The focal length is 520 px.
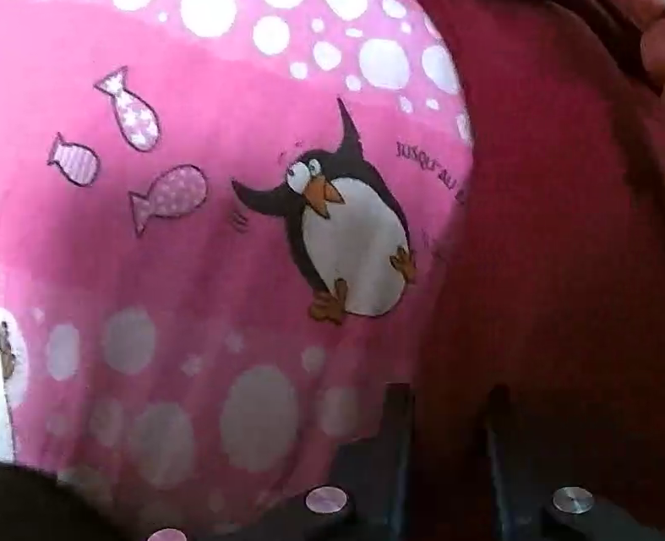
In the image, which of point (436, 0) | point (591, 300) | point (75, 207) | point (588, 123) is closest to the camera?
point (75, 207)

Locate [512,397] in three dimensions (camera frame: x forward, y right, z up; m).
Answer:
(0.124, 0.045, -0.033)

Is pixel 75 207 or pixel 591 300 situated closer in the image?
pixel 75 207

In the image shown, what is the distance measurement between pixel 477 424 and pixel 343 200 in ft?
0.219

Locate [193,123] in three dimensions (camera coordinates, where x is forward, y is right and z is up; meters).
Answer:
(0.129, -0.037, 0.037)

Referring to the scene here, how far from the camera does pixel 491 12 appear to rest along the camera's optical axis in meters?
0.177

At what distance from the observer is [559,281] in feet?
0.446

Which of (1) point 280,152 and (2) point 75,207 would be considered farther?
(1) point 280,152

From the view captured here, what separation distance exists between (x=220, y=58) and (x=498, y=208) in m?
0.092

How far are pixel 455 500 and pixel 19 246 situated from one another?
11.8 centimetres

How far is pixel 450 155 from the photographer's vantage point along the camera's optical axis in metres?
0.154

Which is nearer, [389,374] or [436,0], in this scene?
[389,374]

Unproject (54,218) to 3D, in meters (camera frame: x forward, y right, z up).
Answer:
(0.110, -0.067, 0.012)

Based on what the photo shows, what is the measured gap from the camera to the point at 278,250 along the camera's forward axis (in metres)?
0.127

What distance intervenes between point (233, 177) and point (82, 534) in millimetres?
96

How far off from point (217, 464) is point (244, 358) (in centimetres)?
2.6

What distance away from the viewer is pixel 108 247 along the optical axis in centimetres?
11.5

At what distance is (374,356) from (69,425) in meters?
0.078

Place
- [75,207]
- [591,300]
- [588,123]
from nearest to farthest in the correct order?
[75,207] < [591,300] < [588,123]

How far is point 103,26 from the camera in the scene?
0.128 metres

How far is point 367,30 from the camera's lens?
0.535 feet

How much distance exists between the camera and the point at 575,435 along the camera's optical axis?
0.395 feet

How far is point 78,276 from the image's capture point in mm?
111
